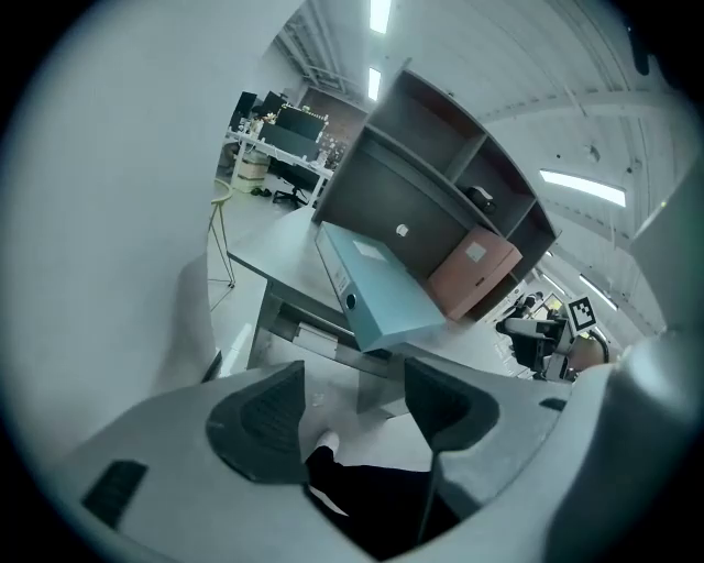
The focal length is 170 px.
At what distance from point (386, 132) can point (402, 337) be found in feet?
2.108

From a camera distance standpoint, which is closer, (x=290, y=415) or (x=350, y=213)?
(x=290, y=415)

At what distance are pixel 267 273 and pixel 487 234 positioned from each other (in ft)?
2.279

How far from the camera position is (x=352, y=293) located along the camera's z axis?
285 mm

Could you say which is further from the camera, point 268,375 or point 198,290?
point 198,290

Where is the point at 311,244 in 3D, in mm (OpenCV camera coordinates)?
(-108, -90, 418)

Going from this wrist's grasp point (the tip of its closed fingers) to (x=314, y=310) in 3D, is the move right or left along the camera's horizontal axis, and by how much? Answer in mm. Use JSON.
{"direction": "left", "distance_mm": 81}

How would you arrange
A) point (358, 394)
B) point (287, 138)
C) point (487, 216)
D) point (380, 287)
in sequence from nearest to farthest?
point (380, 287)
point (487, 216)
point (358, 394)
point (287, 138)

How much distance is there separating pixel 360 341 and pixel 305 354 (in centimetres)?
78.8

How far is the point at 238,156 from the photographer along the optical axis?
174.5 cm

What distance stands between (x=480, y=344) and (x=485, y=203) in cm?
52.6

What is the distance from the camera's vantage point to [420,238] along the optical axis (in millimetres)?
661

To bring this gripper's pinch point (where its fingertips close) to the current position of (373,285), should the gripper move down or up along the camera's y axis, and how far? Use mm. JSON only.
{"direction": "up", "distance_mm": 42}

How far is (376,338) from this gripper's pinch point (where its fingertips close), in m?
0.125

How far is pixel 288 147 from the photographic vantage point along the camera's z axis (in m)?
1.665

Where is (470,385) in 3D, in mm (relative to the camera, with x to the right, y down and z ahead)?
(39, 35, 43)

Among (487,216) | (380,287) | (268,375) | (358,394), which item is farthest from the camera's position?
(358,394)

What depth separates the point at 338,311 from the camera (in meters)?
0.296

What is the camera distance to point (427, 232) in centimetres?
64.4

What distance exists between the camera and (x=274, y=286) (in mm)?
279

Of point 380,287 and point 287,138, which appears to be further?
point 287,138

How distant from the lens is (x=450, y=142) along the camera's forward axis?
1.455ft

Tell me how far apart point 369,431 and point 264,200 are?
292.0cm

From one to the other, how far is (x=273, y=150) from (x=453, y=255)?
2302 mm

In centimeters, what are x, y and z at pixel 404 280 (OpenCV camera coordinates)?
(12.7, 0.5, 40.5)

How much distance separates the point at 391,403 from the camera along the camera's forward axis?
0.644m

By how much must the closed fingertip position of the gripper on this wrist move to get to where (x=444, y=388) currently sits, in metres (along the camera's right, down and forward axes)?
(0.026, -0.012, -0.059)
